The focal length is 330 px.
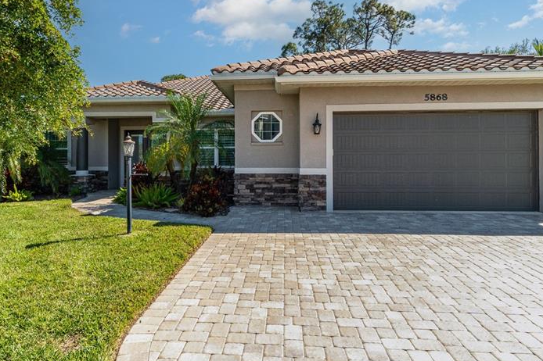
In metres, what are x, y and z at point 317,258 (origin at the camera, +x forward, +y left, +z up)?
(5.62, -0.75, -1.28)

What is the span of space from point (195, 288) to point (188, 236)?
243 centimetres

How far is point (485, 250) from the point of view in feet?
20.1

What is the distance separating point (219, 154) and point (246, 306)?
8677 millimetres

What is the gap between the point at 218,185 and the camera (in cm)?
1034

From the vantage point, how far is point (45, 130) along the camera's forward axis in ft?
18.5

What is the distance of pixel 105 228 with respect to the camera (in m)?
7.29

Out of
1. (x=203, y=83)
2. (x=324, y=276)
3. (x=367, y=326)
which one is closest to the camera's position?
(x=367, y=326)

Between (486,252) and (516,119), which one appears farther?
(516,119)

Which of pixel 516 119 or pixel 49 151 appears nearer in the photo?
pixel 516 119

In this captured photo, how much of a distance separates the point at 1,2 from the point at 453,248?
7.79 meters

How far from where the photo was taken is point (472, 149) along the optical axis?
9376 millimetres

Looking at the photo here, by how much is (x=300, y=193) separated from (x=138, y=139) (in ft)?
26.4

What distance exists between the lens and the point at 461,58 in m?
9.90

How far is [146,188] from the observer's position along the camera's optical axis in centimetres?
1115

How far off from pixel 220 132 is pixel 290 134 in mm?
2495

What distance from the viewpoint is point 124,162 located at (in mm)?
14233

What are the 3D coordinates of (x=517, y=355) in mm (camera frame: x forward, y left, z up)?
(3078, -2149, -1518)

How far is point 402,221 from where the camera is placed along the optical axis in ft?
27.3

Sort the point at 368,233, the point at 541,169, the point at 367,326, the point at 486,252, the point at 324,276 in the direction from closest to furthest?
1. the point at 367,326
2. the point at 324,276
3. the point at 486,252
4. the point at 368,233
5. the point at 541,169

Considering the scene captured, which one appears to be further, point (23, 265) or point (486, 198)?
point (486, 198)

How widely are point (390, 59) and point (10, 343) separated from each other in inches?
433

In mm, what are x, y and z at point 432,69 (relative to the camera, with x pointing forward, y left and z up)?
(8472, -4133, 2878)
